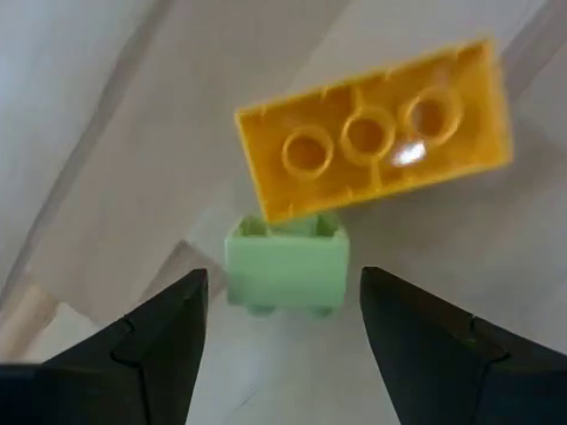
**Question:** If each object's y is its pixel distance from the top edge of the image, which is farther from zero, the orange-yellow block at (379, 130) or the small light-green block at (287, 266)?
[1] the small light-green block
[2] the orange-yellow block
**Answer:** [1] the small light-green block

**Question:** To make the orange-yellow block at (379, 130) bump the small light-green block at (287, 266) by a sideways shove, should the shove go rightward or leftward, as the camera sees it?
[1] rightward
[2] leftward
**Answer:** [2] leftward

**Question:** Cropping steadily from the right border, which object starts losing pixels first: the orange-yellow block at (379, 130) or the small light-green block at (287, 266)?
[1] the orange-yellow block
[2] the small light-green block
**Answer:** [1] the orange-yellow block

